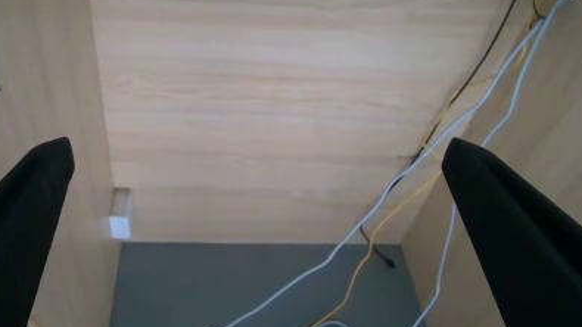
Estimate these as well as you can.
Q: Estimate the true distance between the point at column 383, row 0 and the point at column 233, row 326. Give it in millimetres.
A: 744
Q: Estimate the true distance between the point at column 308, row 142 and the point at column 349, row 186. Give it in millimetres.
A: 181
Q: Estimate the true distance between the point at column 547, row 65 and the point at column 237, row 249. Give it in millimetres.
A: 756
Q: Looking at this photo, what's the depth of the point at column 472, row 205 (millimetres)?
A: 128
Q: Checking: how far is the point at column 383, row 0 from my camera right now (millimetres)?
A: 848
